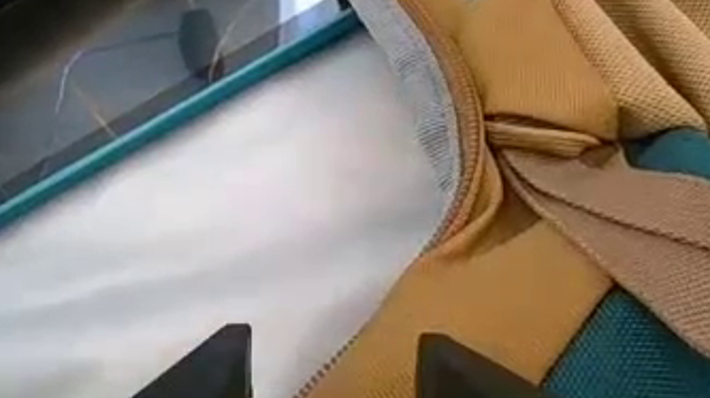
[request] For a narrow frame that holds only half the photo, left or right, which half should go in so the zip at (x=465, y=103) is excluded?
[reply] Left.
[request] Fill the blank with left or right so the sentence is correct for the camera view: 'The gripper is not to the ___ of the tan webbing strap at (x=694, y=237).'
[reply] Right.
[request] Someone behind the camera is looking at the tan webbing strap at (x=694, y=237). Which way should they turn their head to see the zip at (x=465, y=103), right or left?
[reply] Left.
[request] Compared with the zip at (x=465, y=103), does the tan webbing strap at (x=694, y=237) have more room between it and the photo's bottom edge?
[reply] No.
